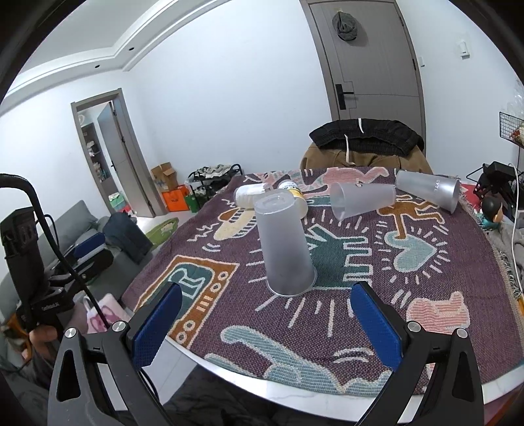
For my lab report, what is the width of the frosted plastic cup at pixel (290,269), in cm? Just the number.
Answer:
6.2
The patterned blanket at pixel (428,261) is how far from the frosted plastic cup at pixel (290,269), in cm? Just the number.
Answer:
25.2
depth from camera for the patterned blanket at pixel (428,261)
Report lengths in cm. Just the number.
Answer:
26.4
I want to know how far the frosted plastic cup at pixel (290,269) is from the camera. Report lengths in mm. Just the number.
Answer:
280
